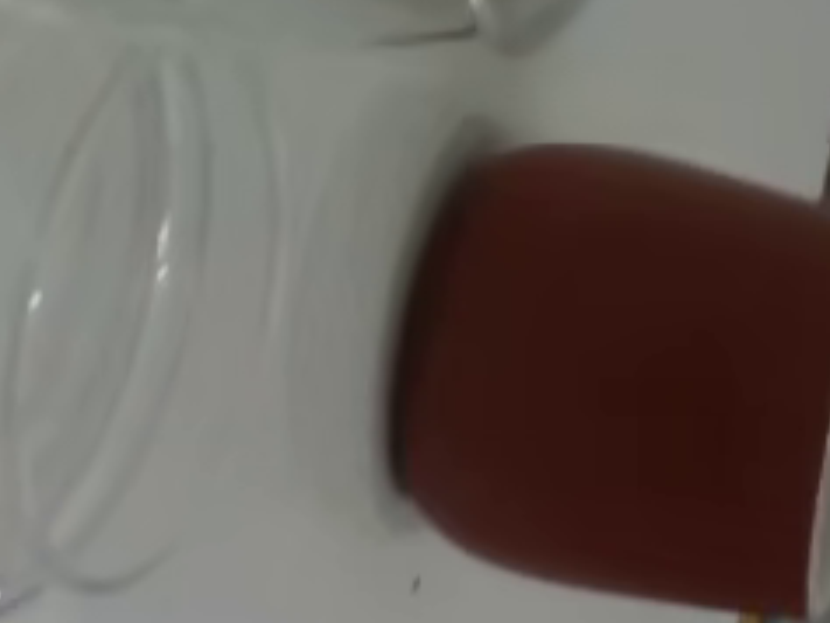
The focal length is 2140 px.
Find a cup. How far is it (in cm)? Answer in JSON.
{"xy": [646, 341], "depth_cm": 41.0}
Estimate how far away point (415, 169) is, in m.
0.429
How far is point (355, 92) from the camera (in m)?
0.393
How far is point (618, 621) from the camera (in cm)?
68.7
